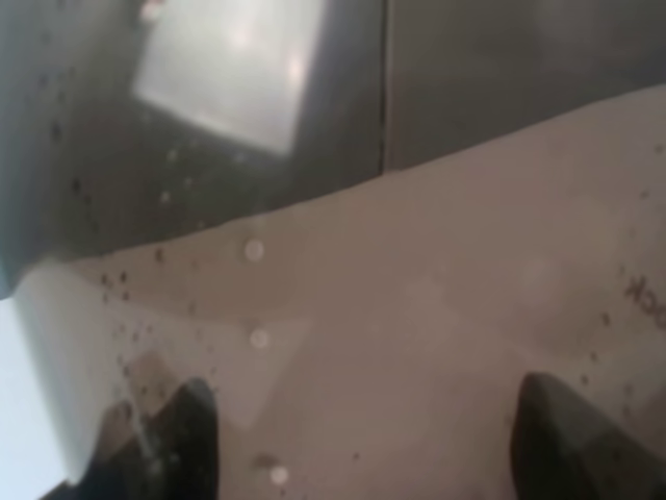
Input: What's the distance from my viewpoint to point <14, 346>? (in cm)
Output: 25.1 cm
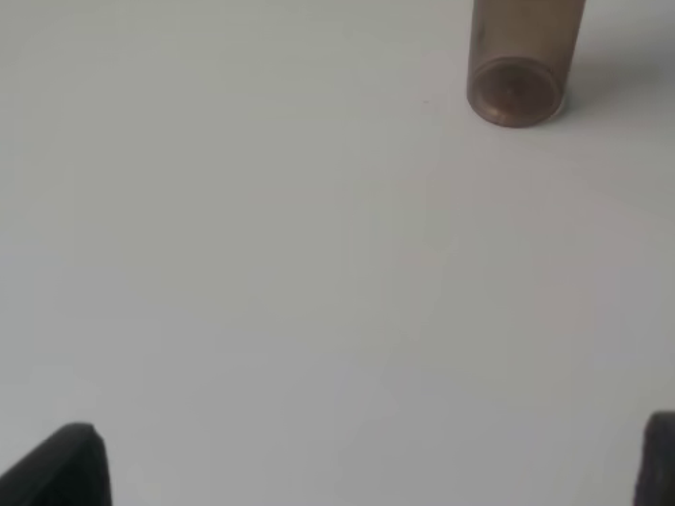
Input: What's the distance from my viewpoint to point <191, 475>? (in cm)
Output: 37.6 cm
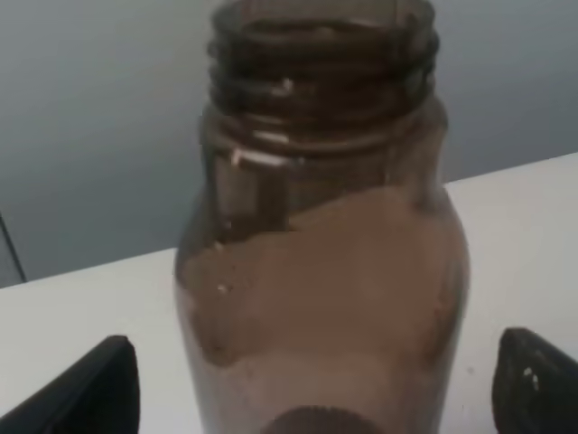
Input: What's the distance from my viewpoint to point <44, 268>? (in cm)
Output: 51.7 cm
